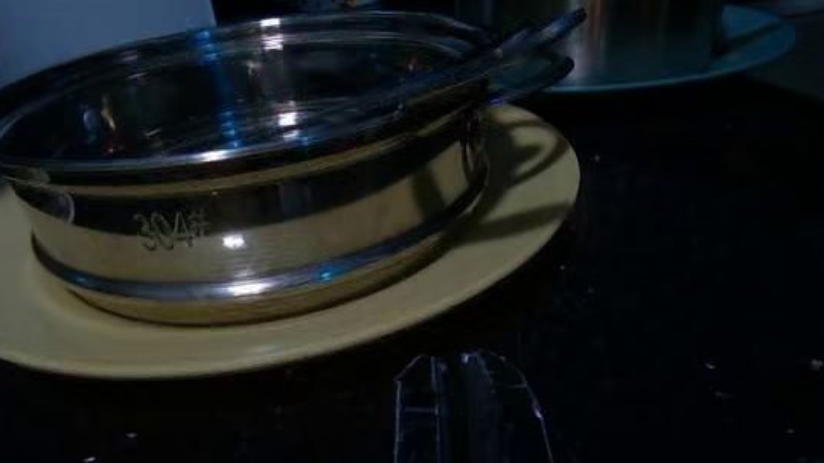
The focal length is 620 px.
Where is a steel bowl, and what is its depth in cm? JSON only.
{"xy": [186, 178], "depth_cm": 15.1}
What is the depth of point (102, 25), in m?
0.362
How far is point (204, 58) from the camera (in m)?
0.246
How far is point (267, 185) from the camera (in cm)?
15.5
